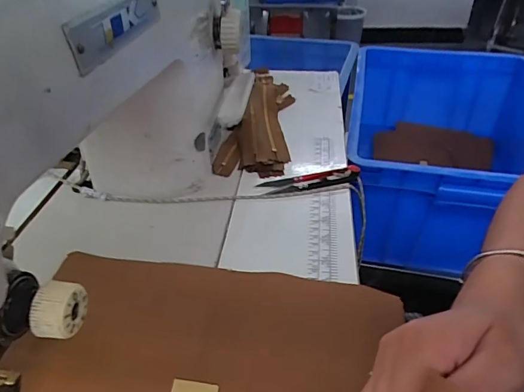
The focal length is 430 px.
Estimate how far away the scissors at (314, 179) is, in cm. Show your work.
Edges: (255, 187), (358, 166)
Real size across the view ≈ 10.6 cm
Size in pixels = sqrt((358 - 255)^2 + (187 - 166)^2) = 105 px
Depth = focal length * real size / size in pixels = 430 * 10.6 / 105 = 43.4 cm
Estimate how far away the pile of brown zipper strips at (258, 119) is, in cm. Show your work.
Edges: (266, 70), (217, 175)
Real size across the view ≈ 15.2 cm
Size in pixels = sqrt((266 - 217)^2 + (175 - 70)^2) = 116 px
Depth = focal length * real size / size in pixels = 430 * 15.2 / 116 = 56.3 cm
